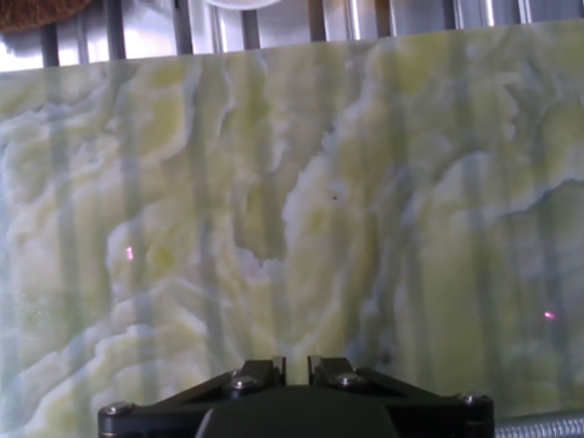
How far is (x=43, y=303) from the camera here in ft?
1.074

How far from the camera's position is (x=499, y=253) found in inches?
12.63

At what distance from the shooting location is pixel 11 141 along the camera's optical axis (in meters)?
0.330

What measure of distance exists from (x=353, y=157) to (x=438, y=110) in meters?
0.058

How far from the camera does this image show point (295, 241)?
0.324 metres

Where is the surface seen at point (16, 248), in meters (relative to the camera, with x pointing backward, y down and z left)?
(-0.329, 0.017, 0.162)

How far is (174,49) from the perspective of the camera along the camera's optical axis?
330mm

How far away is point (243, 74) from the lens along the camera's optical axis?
327 mm

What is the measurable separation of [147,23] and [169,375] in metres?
0.208

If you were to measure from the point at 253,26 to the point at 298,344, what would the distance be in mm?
191

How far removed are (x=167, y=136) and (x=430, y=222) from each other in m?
0.163

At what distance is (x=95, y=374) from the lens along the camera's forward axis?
32.5cm

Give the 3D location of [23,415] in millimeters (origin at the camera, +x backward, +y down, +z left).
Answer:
(-326, 114, 156)

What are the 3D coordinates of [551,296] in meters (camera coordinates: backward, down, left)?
(-0.319, 0.045, -0.152)

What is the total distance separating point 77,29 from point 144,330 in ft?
0.601

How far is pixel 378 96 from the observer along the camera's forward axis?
0.324 metres

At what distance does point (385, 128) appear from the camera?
0.324 metres

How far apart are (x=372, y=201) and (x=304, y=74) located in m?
0.085
